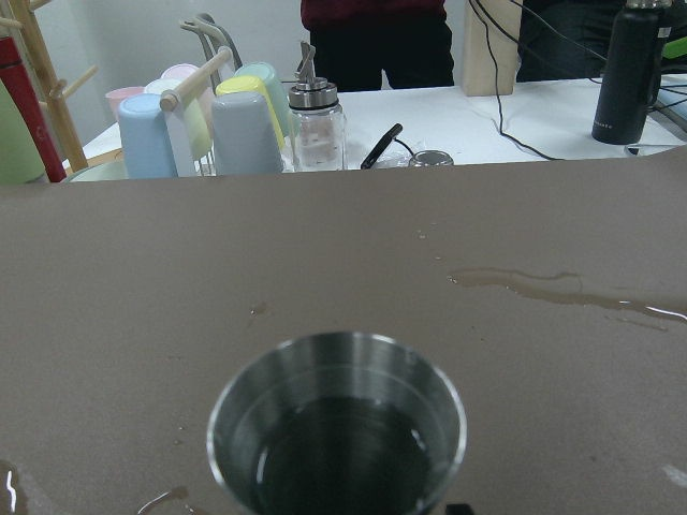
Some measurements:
What depth does the camera see the point at (452, 444) at? Use a full sentence.
Answer:
From where the picture was taken, the point at (452, 444) is about 0.167 meters away.
what depth is the point at (384, 254) at
Use a full sentence.
Answer:
Looking through the camera, the point at (384, 254) is about 0.352 meters away.
What is the distance between the camera and the point at (638, 417)? Use a full sentence.
Answer:
Seen from the camera, the point at (638, 417) lies at a depth of 0.225 meters.
How far away does the point at (557, 471) sit from the point where this was shot? Use a full sentence.
Answer:
The estimated depth of the point at (557, 471) from the camera is 0.206 meters.
Give me the range from the camera to the point at (183, 87). Use a full sentence.
Answer:
Seen from the camera, the point at (183, 87) lies at a depth of 0.508 meters.
